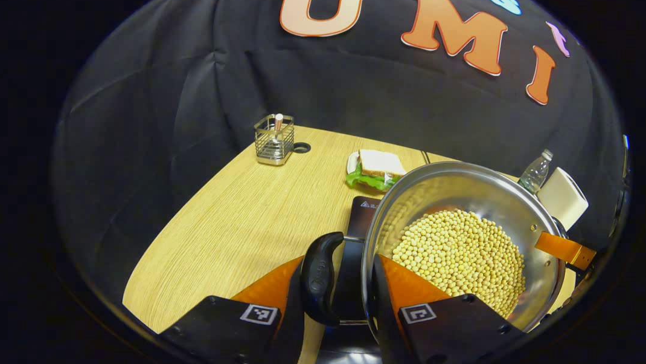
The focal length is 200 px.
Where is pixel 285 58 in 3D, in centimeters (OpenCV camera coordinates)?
(-13.7, -46.8, 52.1)

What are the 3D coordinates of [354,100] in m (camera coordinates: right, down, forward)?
(0.103, -0.306, 0.584)

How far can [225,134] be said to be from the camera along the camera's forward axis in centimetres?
64.1

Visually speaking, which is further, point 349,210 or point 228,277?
point 349,210

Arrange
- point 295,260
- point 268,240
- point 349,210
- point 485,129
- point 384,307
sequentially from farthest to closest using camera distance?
point 485,129 > point 349,210 > point 268,240 > point 295,260 > point 384,307

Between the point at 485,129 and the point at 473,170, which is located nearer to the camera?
the point at 473,170

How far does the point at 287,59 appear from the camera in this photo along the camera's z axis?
20.54 inches

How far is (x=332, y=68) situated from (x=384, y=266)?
62.3cm

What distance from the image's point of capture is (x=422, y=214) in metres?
0.20

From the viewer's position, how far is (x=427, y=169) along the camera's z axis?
17.4 cm

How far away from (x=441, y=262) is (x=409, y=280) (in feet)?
0.34

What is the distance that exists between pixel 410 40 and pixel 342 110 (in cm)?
36.1

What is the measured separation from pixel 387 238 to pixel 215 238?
258 millimetres

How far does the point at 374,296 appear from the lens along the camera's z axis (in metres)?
0.09

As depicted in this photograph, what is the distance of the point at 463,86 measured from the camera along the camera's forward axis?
1.399 feet

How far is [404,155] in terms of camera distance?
0.55 m

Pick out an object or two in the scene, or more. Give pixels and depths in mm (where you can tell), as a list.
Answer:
- sandwich (376, 167): 399 mm
- wire basket (274, 139)
- induction cooktop (354, 266): 214 mm

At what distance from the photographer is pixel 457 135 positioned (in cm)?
56.0
